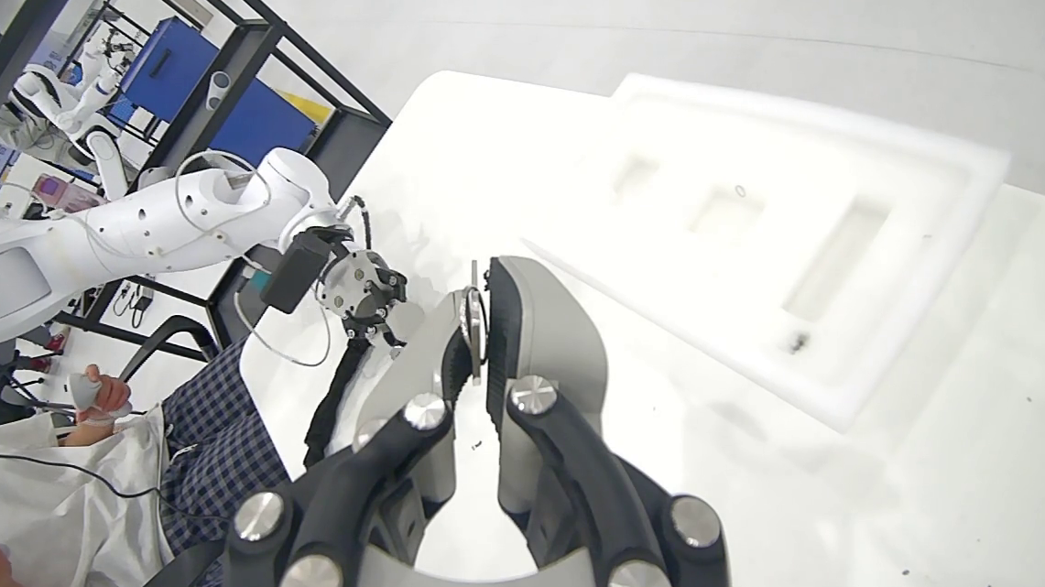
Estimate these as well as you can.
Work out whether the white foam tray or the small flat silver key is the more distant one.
The white foam tray is further.
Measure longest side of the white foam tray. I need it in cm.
Approximately 30.3 cm.
